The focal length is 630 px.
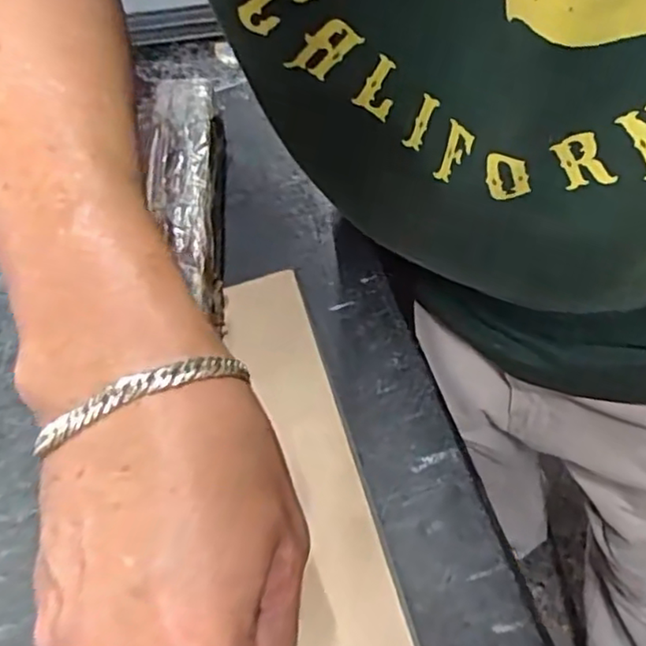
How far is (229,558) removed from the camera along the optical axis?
196 millimetres

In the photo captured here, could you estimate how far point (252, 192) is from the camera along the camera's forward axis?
447mm

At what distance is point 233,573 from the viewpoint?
7.69 inches

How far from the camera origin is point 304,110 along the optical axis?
11.59 inches

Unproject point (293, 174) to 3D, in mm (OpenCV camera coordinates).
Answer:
(-15, -104, 449)

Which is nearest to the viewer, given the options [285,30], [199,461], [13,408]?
[199,461]

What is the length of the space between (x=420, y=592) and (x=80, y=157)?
0.699 ft

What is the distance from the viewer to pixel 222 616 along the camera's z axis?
192 millimetres

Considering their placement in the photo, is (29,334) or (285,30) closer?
(29,334)

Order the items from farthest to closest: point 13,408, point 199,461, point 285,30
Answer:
point 13,408 → point 285,30 → point 199,461

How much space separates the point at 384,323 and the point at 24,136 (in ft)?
0.634

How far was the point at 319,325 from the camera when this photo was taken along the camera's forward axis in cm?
36.5

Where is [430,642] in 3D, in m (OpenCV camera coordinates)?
(0.047, 0.129, 0.259)

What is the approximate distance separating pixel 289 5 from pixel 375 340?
0.174 m

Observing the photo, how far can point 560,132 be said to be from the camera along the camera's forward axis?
8.54 inches

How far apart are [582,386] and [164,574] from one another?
33.9cm

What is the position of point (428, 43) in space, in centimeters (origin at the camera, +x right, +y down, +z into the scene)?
(4.4, -11.2, 24.5)

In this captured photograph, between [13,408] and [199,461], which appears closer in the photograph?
[199,461]

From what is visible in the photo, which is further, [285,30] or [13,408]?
[13,408]

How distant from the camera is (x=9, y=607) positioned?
31.9 centimetres

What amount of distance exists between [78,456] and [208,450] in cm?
3.7

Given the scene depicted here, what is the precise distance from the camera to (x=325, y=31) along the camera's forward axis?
0.262 m

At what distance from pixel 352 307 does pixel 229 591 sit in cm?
20.3
